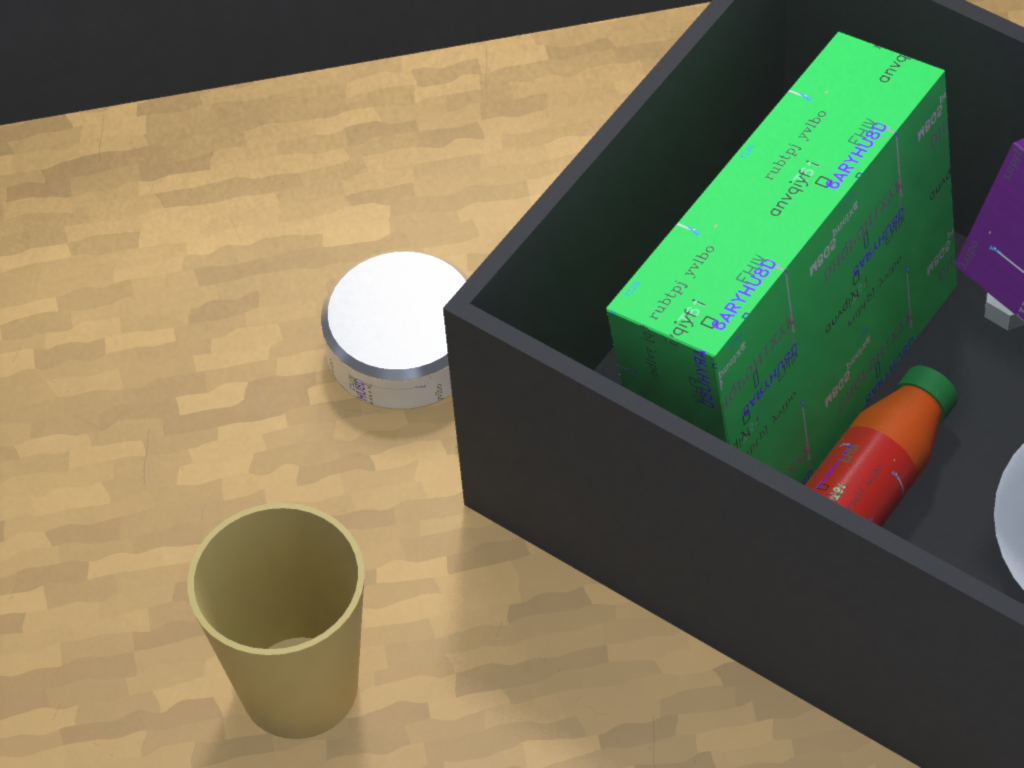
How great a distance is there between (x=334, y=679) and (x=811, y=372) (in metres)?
0.280

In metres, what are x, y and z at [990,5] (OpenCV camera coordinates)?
(0.277, -0.219, 1.664)

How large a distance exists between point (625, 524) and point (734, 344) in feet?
0.371

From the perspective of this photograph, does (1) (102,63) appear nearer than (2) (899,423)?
No

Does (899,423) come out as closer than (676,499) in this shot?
No

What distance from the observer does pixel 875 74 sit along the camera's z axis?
1.419 m

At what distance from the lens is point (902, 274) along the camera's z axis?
1468 mm

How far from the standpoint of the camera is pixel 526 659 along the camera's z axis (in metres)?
1.428

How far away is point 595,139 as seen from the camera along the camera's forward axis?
1.398 m

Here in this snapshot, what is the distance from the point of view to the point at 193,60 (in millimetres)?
1865

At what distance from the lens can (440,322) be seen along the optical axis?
1507 millimetres

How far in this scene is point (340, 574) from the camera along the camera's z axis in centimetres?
137.9

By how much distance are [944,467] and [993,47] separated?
0.216m

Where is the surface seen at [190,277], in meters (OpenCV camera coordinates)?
(-0.176, -0.058, 1.576)

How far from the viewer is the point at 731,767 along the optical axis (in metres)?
1.388

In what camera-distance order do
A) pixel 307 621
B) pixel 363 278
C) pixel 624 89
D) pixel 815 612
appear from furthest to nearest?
pixel 624 89, pixel 363 278, pixel 307 621, pixel 815 612

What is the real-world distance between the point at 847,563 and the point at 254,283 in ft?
1.412
